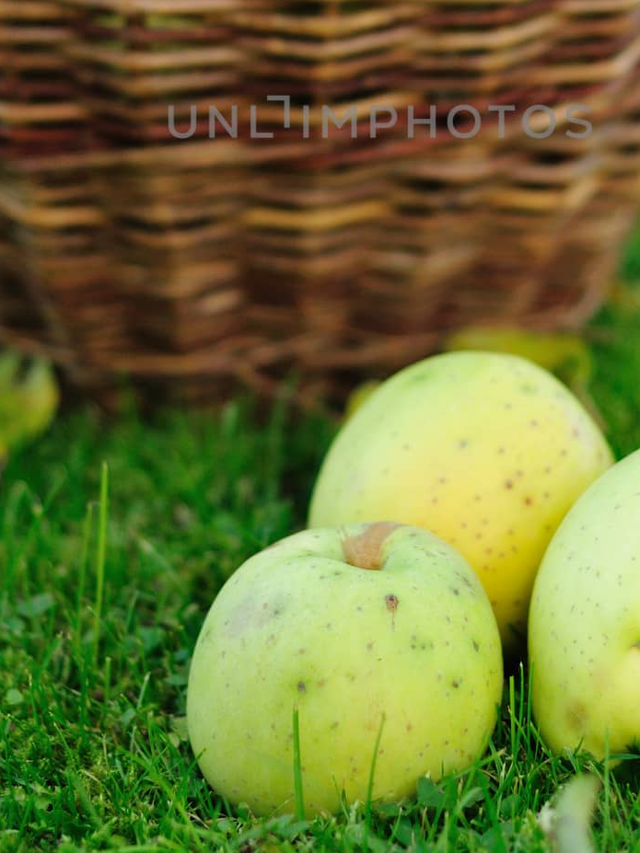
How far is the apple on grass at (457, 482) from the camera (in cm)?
139.6
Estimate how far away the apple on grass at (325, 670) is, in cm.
133.1
